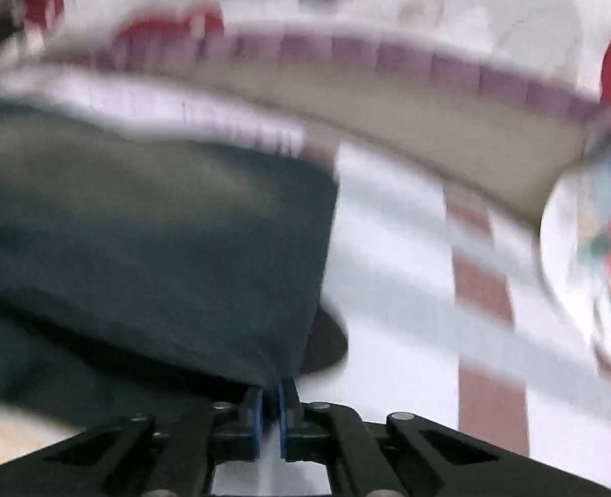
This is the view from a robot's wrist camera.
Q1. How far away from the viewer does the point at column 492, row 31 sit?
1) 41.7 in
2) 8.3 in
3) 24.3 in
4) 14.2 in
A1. 4

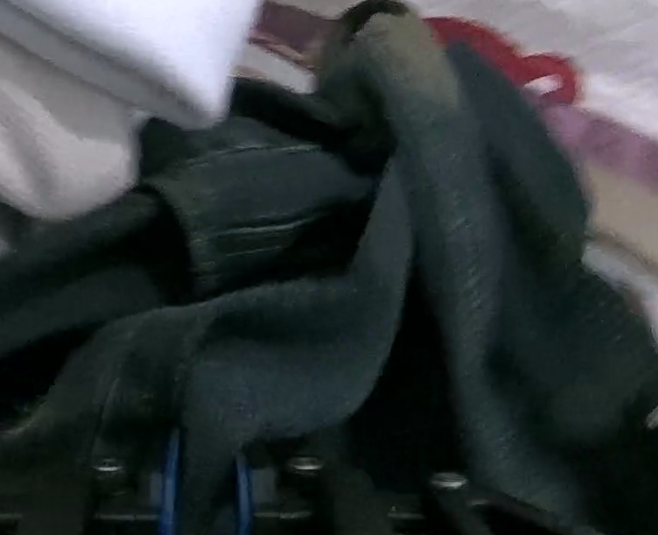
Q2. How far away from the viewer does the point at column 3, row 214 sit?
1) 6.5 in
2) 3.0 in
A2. 1

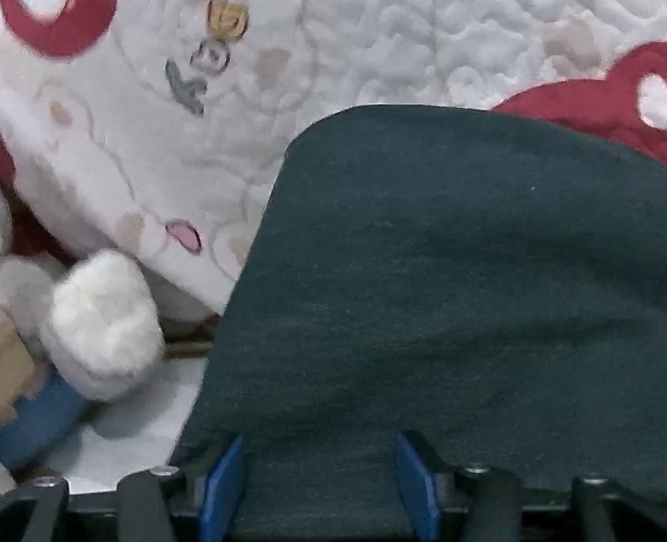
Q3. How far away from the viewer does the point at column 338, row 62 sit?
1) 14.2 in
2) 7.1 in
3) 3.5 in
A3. 1

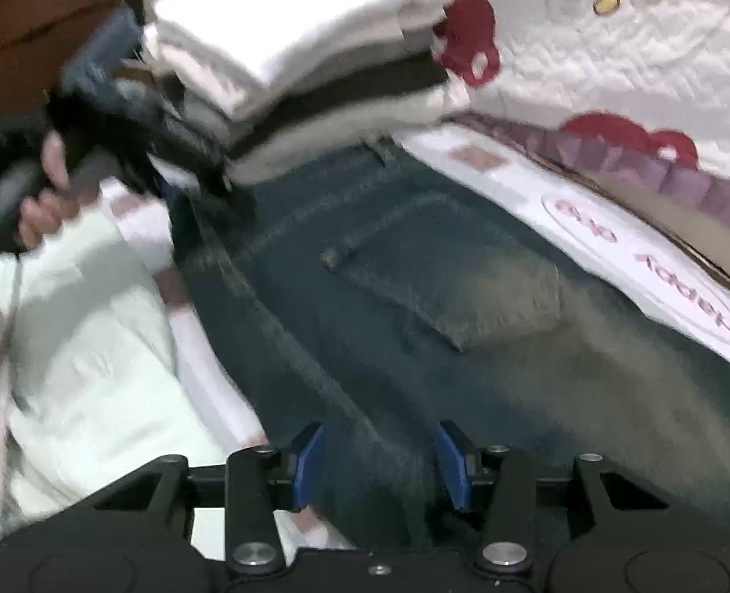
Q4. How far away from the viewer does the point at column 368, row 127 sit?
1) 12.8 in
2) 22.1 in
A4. 2

